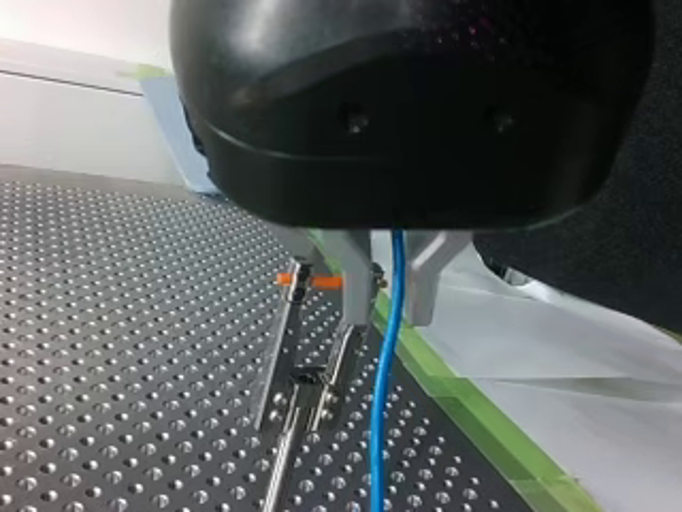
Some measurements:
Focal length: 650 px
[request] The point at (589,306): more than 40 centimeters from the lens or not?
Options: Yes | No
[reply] Yes
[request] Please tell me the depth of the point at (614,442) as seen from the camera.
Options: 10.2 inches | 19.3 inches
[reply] 19.3 inches
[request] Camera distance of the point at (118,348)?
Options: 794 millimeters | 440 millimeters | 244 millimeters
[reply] 440 millimeters
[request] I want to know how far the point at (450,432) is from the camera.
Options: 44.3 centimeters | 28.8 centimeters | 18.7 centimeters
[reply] 44.3 centimeters
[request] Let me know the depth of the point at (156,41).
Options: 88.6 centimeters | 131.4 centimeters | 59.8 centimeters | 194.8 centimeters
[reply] 131.4 centimeters
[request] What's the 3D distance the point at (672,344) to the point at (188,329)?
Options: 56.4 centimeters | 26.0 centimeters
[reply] 56.4 centimeters
